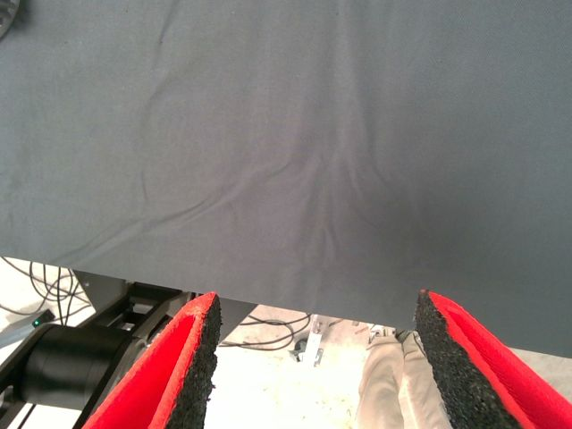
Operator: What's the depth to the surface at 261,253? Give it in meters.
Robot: Roughly 0.312 m from the viewpoint.
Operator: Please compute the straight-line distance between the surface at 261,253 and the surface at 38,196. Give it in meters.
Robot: Approximately 0.198 m.
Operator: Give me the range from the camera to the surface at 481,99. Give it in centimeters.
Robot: Roughly 26.0 cm from the viewpoint.
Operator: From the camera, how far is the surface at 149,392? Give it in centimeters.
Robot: I'd say 6.6 cm.
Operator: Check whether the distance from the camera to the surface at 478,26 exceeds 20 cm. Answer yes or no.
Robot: Yes
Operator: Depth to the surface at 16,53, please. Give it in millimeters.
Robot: 253 mm from the camera.
